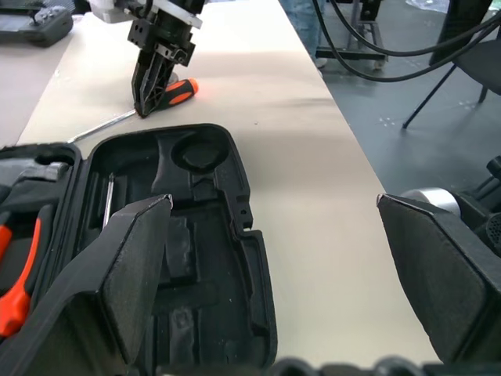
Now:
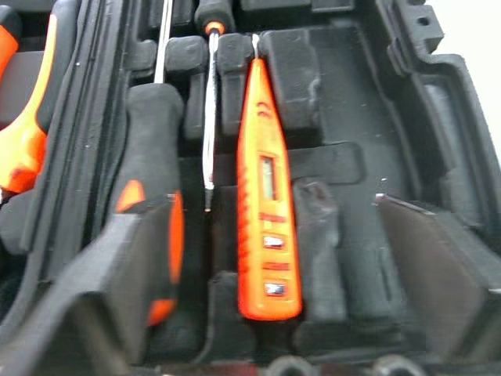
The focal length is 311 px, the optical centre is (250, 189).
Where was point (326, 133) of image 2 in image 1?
[199, 275]
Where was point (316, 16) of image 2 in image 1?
[197, 202]
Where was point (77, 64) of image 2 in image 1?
[52, 250]
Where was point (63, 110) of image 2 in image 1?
[42, 281]
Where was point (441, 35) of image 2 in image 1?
[251, 220]
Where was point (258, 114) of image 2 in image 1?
hidden
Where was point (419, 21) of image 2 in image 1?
[241, 211]
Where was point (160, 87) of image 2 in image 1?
hidden
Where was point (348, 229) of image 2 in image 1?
[208, 333]
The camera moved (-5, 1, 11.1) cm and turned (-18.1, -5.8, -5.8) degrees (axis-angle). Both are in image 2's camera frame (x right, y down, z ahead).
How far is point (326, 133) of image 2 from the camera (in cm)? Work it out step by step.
Match in image 1: (199, 275)
Lens distortion: small
Without the rotation = (199, 275) rotated by (18.1, 5.8, 5.8) degrees = (229, 171)
Disparity in x = 229 - 326 = -97 px
Pixels from centre = 229 - 250 = -21 px
Depth = (focal length * move right - pixels from centre * move ahead) / disparity = (311 * (-5) - (-21) * 11.1) / (-97) = (-1555 - (-233.1)) / (-97) = -1321.9 / (-97) = 13.6 cm
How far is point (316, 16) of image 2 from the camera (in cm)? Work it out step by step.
Match in image 1: (197, 202)
Lens distortion: small
Without the rotation = (197, 202) rotated by (18.1, 5.8, 5.8) degrees = (232, 98)
Disparity in x = 232 - 316 = -84 px
Pixels from centre = 232 - 250 = -18 px
Depth = (focal length * move right - pixels from centre * move ahead) / disparity = (311 * (-5) - (-18) * 11.1) / (-84) = (-1555 - (-199.8)) / (-84) = -1355.2 / (-84) = 16.1 cm
